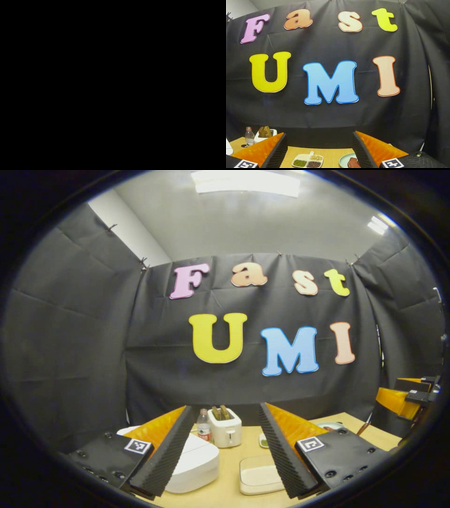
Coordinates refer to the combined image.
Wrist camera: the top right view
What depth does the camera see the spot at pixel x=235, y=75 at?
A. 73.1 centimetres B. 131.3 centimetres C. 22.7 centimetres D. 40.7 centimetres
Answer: A
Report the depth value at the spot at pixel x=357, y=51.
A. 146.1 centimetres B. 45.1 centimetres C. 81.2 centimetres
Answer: C
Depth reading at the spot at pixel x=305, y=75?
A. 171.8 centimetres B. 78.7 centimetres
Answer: B
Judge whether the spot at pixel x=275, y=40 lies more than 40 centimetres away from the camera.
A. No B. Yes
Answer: B
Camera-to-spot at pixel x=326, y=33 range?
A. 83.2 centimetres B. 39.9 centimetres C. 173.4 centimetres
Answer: A
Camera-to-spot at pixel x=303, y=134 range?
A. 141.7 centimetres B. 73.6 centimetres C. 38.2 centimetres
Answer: B
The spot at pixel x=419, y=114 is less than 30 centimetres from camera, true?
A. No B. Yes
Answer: A
